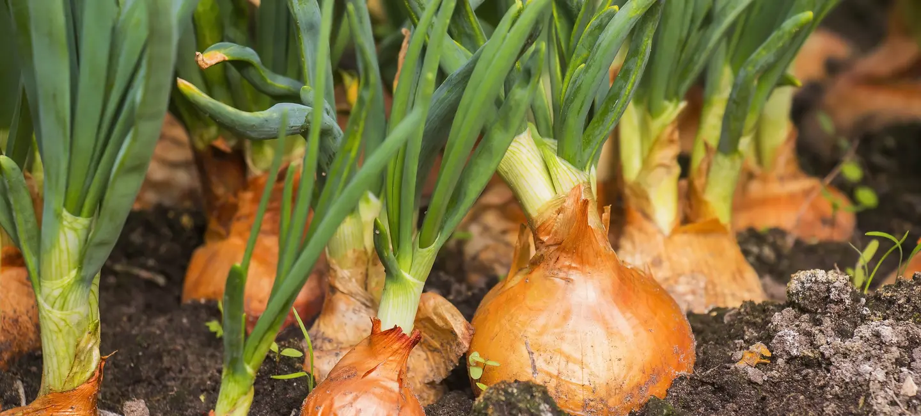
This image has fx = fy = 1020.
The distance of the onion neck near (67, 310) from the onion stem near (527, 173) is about 16.3 centimetres.
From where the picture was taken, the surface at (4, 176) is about 32.7 centimetres away.
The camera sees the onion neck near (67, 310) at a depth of 33.8 centimetres.
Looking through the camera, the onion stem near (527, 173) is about 36.6 centimetres away.
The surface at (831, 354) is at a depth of 34.2 centimetres.
